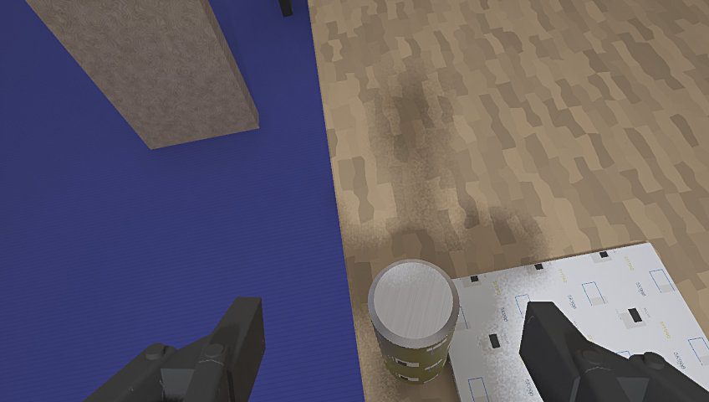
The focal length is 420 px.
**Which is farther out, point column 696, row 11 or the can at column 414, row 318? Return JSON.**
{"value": "point column 696, row 11"}

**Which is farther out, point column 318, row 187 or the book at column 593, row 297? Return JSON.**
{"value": "point column 318, row 187"}

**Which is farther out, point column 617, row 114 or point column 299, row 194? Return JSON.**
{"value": "point column 299, row 194"}

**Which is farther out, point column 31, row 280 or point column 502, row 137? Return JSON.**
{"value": "point column 31, row 280"}

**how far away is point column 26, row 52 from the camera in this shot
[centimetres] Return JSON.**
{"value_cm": 213.9}

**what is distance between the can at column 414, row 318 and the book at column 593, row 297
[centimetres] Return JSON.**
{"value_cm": 20.0}

